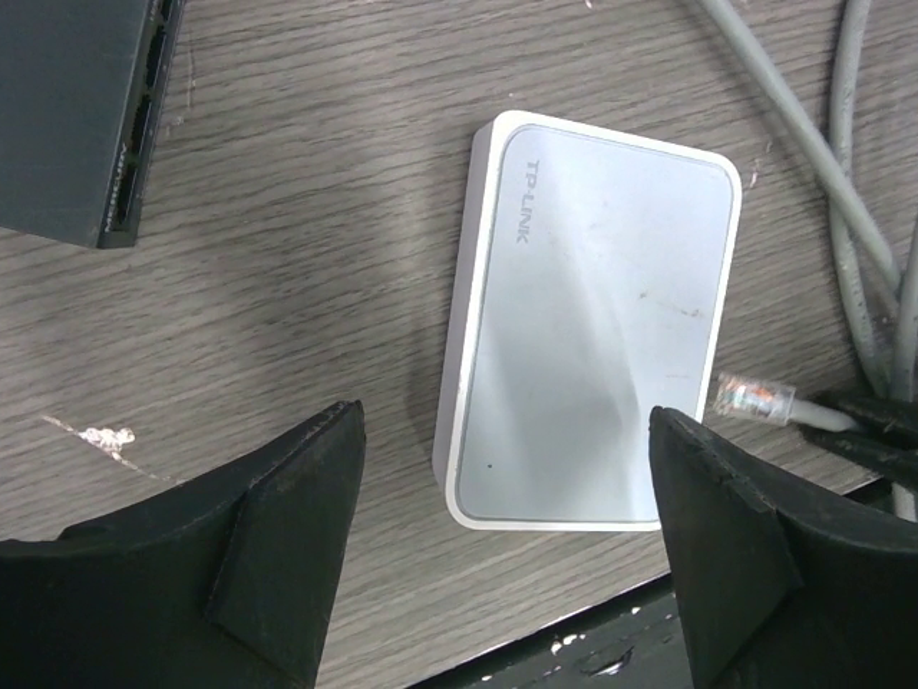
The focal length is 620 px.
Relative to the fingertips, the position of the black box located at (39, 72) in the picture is higher.
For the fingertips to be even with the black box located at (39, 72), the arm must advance 1.2 in.
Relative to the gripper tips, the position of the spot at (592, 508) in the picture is lower.
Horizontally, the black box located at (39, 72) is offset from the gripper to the left.
